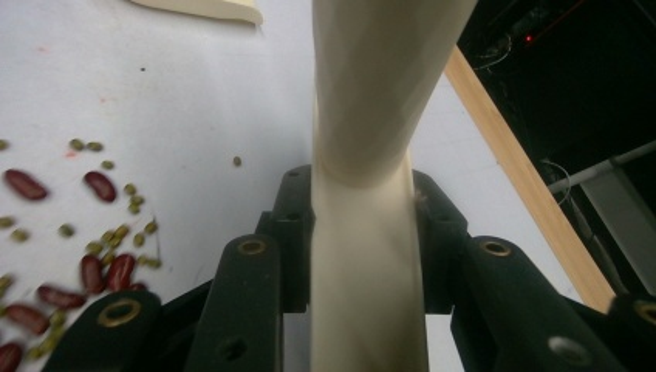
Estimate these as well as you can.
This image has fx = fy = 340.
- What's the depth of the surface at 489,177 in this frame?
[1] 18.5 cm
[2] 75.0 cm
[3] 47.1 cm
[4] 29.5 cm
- 4
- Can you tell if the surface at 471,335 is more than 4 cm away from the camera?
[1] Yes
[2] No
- 1
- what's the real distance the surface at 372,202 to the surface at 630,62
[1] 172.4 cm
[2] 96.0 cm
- 1
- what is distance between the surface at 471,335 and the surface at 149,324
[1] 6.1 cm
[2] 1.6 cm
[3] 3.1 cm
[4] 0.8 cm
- 1
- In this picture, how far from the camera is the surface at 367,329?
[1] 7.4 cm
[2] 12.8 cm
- 1
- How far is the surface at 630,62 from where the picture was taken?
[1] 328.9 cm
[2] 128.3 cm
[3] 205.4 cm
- 2
